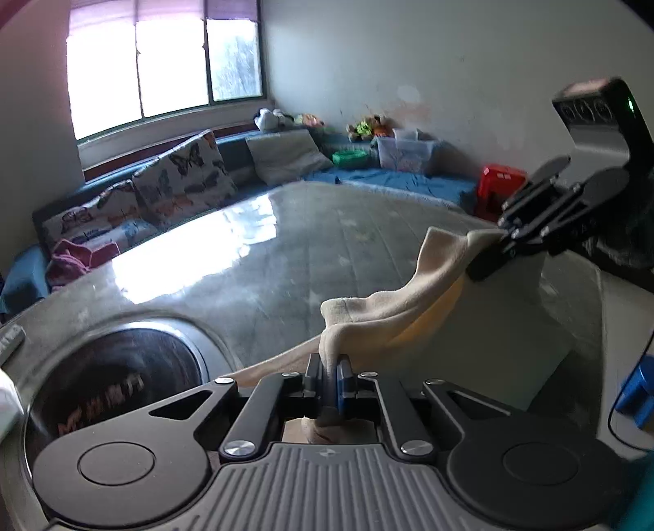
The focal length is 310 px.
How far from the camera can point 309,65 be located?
7.572 ft

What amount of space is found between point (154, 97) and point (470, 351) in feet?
9.83

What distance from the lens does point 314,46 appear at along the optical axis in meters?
2.15

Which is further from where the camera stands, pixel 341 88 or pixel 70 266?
pixel 341 88

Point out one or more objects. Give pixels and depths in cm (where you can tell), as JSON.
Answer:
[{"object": "table", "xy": [286, 253], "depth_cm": 41.4}, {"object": "cloth", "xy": [379, 311], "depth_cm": 19.6}, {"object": "round hob", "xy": [110, 384], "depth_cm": 23.0}, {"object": "sofa", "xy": [23, 280]}]

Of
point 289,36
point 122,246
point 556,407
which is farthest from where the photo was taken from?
point 289,36

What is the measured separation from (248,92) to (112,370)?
332.7cm

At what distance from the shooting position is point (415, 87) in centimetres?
186.0

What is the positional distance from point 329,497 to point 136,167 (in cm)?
206.4

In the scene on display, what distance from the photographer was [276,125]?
2.20 metres

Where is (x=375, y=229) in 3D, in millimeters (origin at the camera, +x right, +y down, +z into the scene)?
(75, -92, 470)

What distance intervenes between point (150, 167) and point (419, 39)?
2064 millimetres

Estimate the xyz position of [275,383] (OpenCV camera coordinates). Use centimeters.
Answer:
(-1.8, 3.3, 10.1)

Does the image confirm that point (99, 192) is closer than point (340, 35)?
Yes

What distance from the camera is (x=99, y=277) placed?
40.4 cm

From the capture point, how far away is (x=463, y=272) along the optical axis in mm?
211

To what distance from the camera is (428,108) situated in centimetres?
189.2

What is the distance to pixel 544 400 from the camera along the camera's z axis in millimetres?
187
